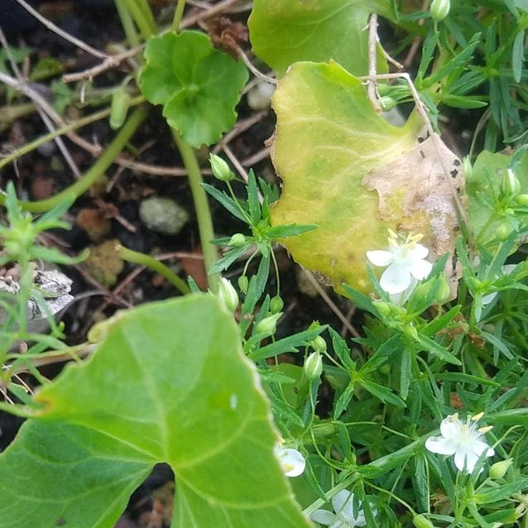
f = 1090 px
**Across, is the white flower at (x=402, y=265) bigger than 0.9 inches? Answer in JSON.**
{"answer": false}

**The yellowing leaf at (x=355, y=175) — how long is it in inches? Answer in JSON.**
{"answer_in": 1.9}

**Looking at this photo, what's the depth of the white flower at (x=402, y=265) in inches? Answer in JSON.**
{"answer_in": 7.4}

